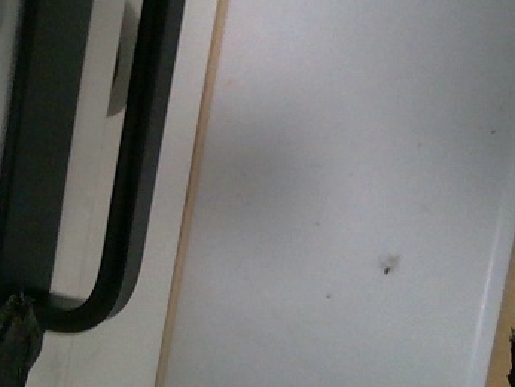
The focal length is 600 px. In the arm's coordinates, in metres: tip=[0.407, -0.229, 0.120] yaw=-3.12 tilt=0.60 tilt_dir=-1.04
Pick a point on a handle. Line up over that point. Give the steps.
Handle: pixel (54, 85)
Where the gripper would land: (349, 222)
Offset right in the picture ≈ -0.062 m
Offset up in the picture ≈ 0.044 m
Picture right, in the arm's axes = (cos(yaw), sin(yaw)) = (cos(-3.12), sin(-3.12)) = (-1.000, -0.022)
Picture up, in the arm's axes = (-sin(yaw), cos(yaw)) = (0.022, -1.000)
Move = offset right * picture right + offset up * picture up = -0.062 * (-1.000, -0.022) + 0.044 * (0.022, -1.000) = (0.063, -0.043) m
New position = tip + move = (0.407, -0.229) + (0.063, -0.043) = (0.470, -0.272) m
Distance to move = sqrt(0.063^2 + (-0.043)^2) = 0.076 m
Lined up before moving (within 0.02 m)? 0.076 >= 0.02, so no
